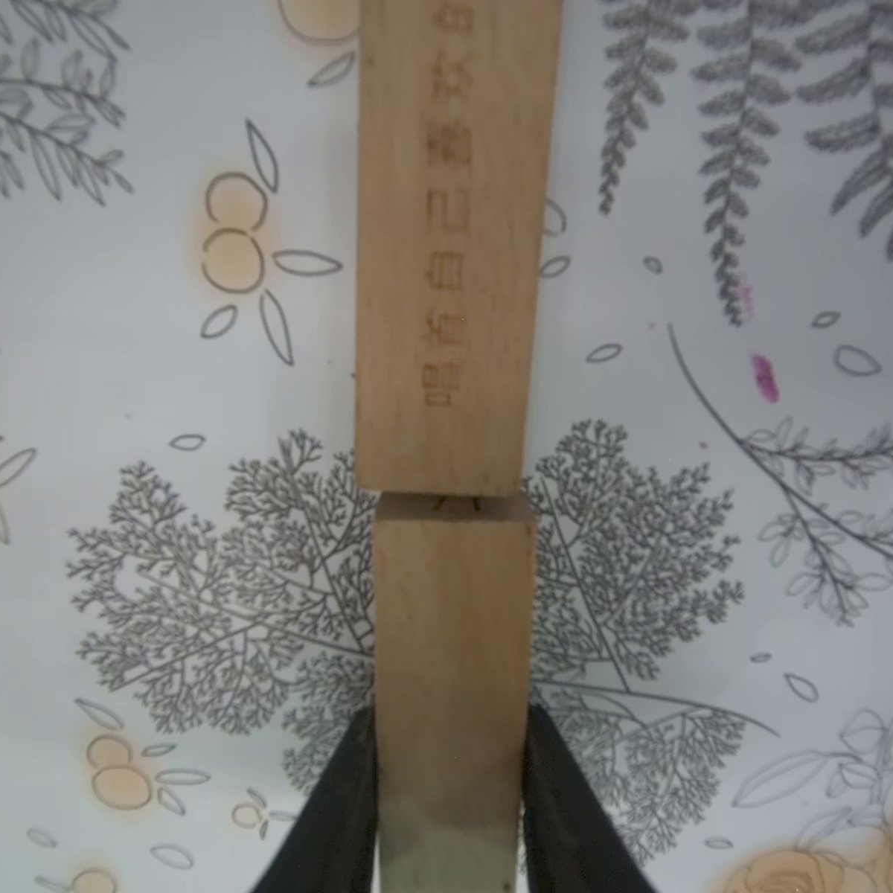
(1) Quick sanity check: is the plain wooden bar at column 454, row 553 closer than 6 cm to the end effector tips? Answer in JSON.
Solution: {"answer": true}
